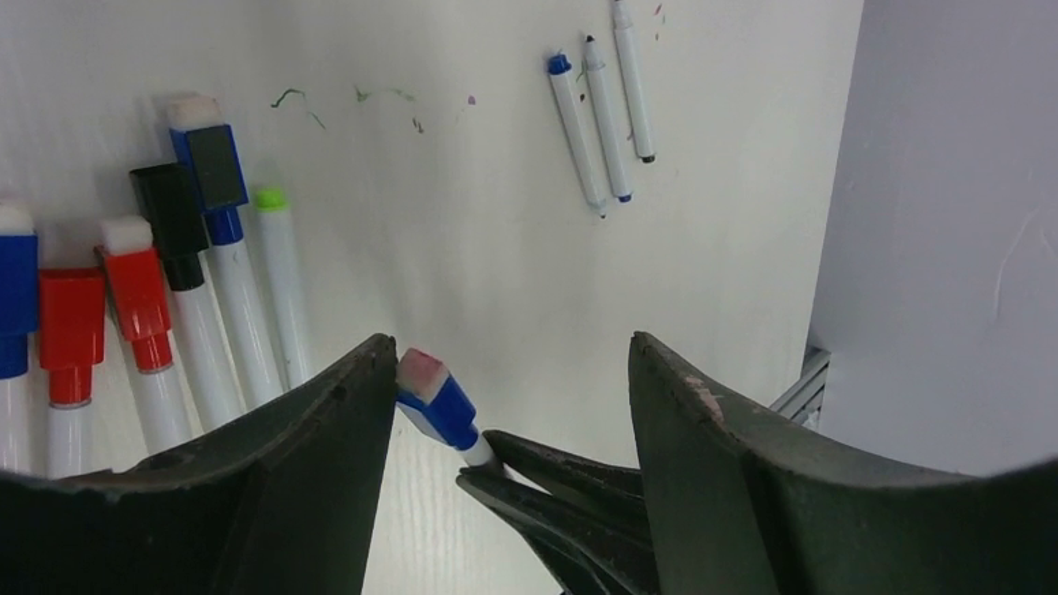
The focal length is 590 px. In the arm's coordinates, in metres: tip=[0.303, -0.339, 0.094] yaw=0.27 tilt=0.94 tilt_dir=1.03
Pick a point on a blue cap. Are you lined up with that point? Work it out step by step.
Blue cap: at (0, 257)
Spot straight below the gripper: (345, 274)
Error right in the picture ≈ -0.088 m
Error up in the picture ≈ 0.026 m
Picture right, in the arm's axes = (cos(yaw), sin(yaw)) = (cos(0.27), sin(0.27)) = (0.964, 0.267)
Picture up, in the arm's axes = (-sin(yaw), cos(yaw)) = (-0.267, 0.964)
Move = error right × picture right + error up × picture up = -0.088 × (0.964, 0.267) + 0.026 × (-0.267, 0.964) = (-0.092, 0.002) m
Target = tip + move = (0.303, -0.339) + (-0.092, 0.002) = (0.211, -0.337) m
Distance to move = √((-0.092)² + 0.002²) = 0.092 m
Lined up (within 0.02 m)? 0.092 ≥ 0.02, so no
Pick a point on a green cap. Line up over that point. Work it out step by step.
Green cap: at (269, 195)
Spot straight below the gripper: (345, 274)
Error right in the picture ≈ -0.026 m
Error up in the picture ≈ 0.031 m
Picture right, in the arm's axes = (cos(yaw), sin(yaw)) = (cos(0.27), sin(0.27)) = (0.964, 0.267)
Picture up, in the arm's axes = (-sin(yaw), cos(yaw)) = (-0.267, 0.964)
Move = error right × picture right + error up × picture up = -0.026 × (0.964, 0.267) + 0.031 × (-0.267, 0.964) = (-0.033, 0.023) m
Target = tip + move = (0.303, -0.339) + (-0.033, 0.023) = (0.270, -0.316) m
Distance to move = √((-0.033)² + 0.023²) = 0.040 m
Lined up before the move (within 0.02 m)? 0.040 ≥ 0.02, so no
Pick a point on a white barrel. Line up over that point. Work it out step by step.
White barrel: at (209, 375)
Spot straight below the gripper: (345, 274)
Error right in the picture ≈ -0.049 m
Error up in the picture ≈ -0.022 m
Picture right, in the arm's axes = (cos(yaw), sin(yaw)) = (cos(0.27), sin(0.27)) = (0.964, 0.267)
Picture up, in the arm's axes = (-sin(yaw), cos(yaw)) = (-0.267, 0.964)
Move = error right × picture right + error up × picture up = -0.049 × (0.964, 0.267) + (-0.022) × (-0.267, 0.964) = (-0.041, -0.034) m
Target = tip + move = (0.303, -0.339) + (-0.041, -0.034) = (0.262, -0.373) m
Distance to move = √((-0.041)² + (-0.034)²) = 0.053 m
Lined up before the move (within 0.02 m)? 0.053 ≥ 0.02, so no
